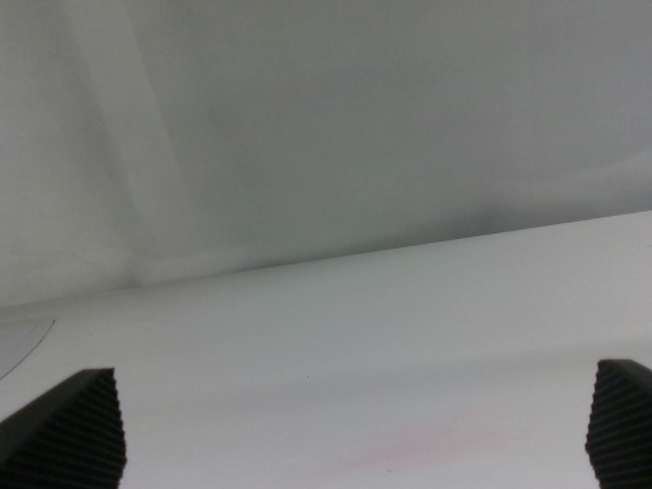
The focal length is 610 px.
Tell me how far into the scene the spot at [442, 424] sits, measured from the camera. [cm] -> 38.0 centimetres from the camera.
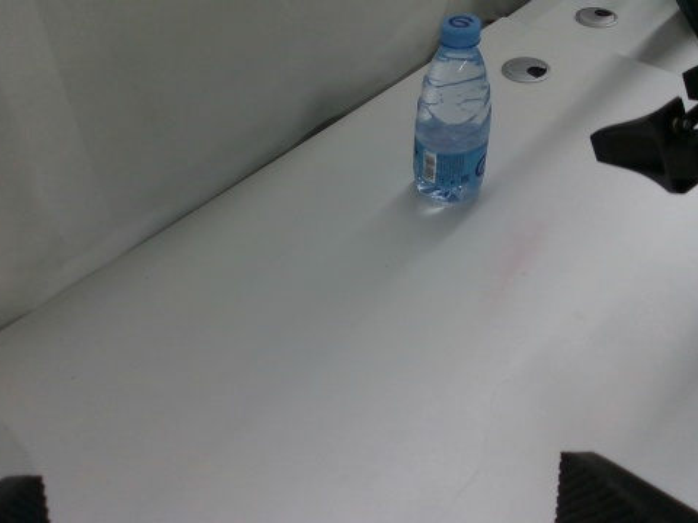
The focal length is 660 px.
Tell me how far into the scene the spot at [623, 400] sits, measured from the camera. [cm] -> 45.6 centimetres from the camera.
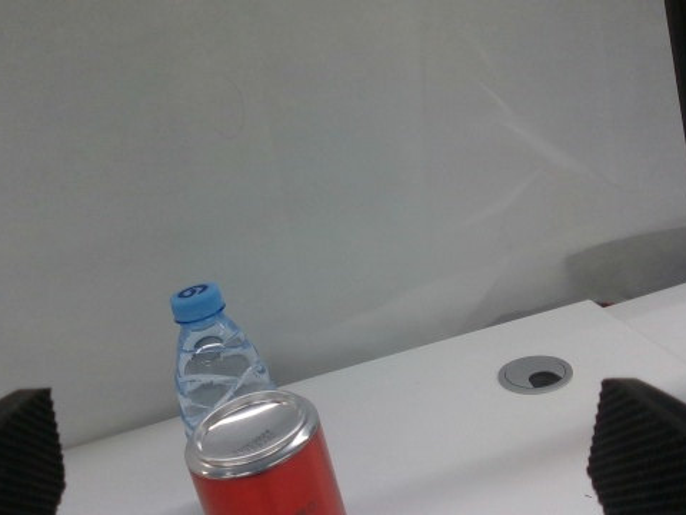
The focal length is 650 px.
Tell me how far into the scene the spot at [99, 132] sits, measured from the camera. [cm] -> 52.6 centimetres from the camera.
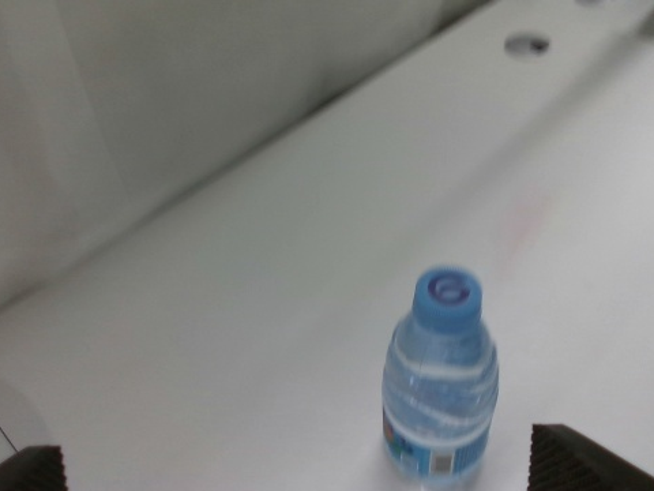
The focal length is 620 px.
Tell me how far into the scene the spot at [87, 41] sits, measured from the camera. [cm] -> 40.6 centimetres from the camera.
